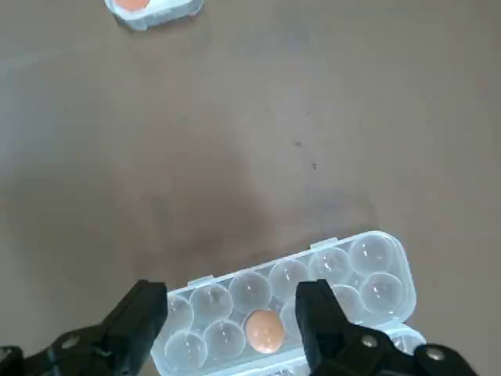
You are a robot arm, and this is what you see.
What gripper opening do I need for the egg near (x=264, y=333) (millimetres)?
43
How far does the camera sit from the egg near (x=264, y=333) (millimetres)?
330
